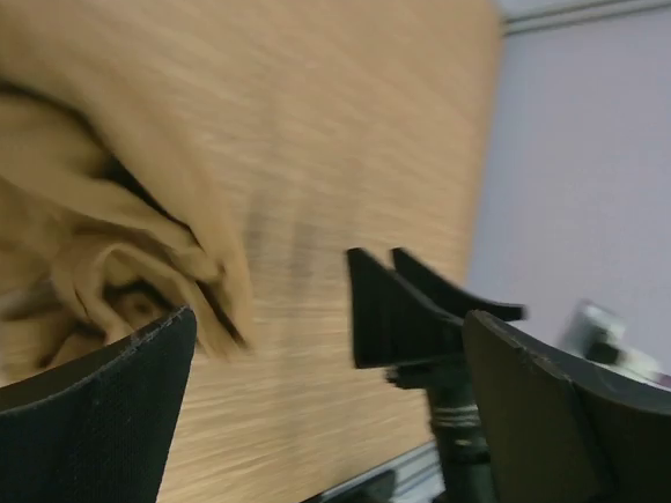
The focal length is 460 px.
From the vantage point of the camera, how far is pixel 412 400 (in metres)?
0.655

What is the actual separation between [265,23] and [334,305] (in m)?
0.276

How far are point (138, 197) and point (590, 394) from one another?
291 millimetres

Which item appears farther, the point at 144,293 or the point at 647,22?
the point at 647,22

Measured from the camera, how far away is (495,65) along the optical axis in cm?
76.2

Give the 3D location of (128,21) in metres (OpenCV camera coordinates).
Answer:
(-0.131, -0.146, 0.292)

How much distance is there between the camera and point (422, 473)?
0.707 meters

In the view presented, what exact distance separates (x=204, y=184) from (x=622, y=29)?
2.317 ft

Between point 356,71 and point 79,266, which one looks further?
point 356,71

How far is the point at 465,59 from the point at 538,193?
245mm

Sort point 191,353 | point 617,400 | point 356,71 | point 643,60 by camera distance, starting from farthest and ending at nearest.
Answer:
1. point 643,60
2. point 356,71
3. point 191,353
4. point 617,400

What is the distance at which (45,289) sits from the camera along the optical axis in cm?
26.9

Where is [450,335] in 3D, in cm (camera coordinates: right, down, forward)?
(6.9, 5.0, 26.8)

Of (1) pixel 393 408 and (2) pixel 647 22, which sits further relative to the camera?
(2) pixel 647 22

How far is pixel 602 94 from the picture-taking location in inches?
27.51

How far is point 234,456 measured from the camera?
39.9 centimetres

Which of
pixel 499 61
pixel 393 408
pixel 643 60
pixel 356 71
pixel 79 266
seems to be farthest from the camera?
pixel 499 61

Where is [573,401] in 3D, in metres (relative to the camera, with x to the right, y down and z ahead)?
(0.044, 0.028, 0.081)

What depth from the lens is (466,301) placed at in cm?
36.2

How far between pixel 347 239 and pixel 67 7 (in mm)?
312

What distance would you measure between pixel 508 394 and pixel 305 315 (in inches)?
13.88

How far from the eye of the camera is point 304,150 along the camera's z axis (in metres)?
0.429

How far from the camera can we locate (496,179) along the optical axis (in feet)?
2.569
